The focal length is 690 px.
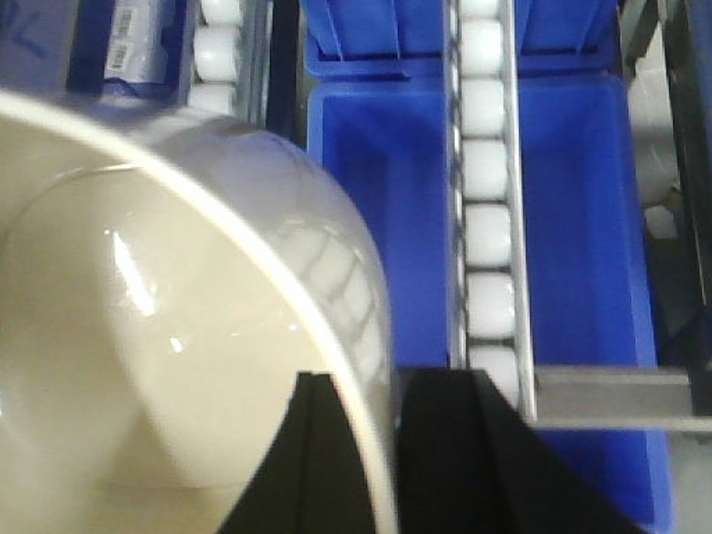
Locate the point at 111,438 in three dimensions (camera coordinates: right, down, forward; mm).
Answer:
(-61, 43, 179)

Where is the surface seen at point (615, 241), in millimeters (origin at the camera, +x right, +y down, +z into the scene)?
(277, -27, 725)

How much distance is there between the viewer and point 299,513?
0.080 meters

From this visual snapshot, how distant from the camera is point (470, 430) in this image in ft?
0.312

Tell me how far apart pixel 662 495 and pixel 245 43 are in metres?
0.599

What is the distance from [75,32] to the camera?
0.361 m

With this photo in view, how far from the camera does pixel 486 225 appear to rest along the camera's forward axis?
13.68 inches

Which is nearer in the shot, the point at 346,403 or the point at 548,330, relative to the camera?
the point at 346,403

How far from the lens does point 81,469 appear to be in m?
0.177

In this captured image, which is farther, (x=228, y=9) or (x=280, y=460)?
(x=228, y=9)

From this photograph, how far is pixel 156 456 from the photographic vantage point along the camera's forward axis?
7.11 inches

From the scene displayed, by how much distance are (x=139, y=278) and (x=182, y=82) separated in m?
0.265

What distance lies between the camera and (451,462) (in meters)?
0.090

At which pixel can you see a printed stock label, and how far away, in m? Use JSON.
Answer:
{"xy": [135, 35], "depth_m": 0.999}

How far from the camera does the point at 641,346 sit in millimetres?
657

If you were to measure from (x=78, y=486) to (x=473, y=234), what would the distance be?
226 mm

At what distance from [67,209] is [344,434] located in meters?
0.103

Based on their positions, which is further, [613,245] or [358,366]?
[613,245]
